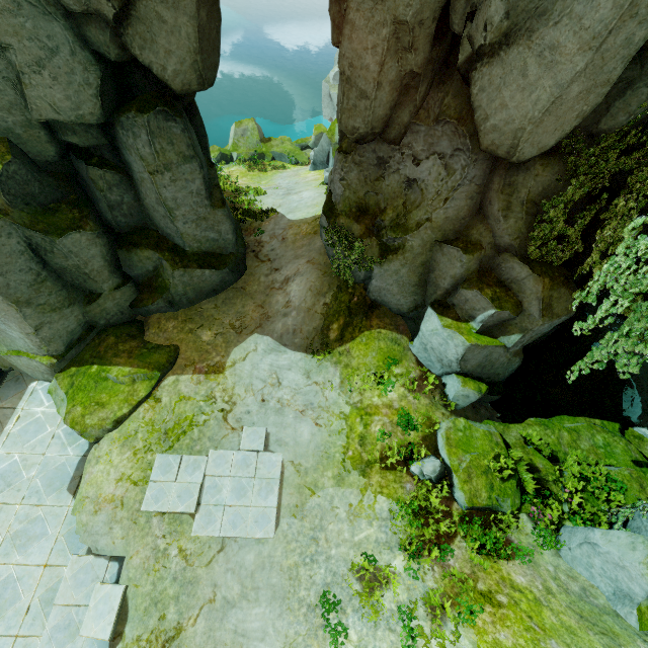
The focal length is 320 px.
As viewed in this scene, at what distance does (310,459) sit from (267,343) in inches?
186

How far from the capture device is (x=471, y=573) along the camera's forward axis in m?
8.68

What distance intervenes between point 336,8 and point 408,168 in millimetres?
4333

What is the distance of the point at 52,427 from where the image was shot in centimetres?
1140

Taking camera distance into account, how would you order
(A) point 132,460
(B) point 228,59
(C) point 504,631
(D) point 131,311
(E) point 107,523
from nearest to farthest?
(C) point 504,631 → (E) point 107,523 → (A) point 132,460 → (D) point 131,311 → (B) point 228,59

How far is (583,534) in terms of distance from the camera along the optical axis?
839 centimetres

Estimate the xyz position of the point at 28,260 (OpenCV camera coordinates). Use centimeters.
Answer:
(-929, -199, 1020)

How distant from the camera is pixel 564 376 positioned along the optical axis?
1345 cm

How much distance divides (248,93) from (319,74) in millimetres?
17263

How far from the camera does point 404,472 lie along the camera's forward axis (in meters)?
10.0

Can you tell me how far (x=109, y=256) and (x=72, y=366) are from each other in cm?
427

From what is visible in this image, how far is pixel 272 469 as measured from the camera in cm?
1052

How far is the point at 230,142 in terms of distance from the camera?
1101 inches

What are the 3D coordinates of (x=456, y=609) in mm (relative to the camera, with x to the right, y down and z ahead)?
(3275, 7065, 8031)

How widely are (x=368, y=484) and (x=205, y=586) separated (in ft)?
17.4

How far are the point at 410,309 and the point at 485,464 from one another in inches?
213

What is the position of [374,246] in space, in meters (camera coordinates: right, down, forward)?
(1.67, -2.58, 10.81)

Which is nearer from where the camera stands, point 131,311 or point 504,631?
point 504,631

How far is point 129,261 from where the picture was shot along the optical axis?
12.8m

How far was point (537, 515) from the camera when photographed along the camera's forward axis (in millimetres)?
9766

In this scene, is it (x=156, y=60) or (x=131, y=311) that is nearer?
(x=156, y=60)

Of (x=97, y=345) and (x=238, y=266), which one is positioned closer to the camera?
(x=97, y=345)

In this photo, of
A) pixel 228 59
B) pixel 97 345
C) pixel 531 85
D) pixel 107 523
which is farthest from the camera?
pixel 228 59
